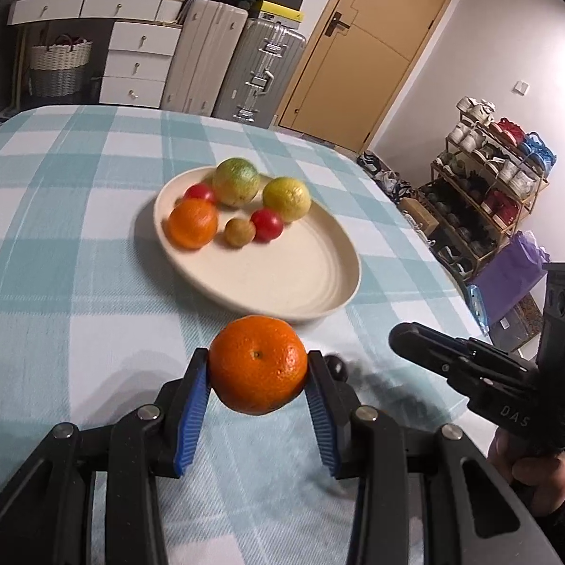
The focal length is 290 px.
width of the tangerine at <259, 371> in scene - 4.0 cm
which farther the checked cloth at <28, 269> vs the tangerine at <259, 371> - the checked cloth
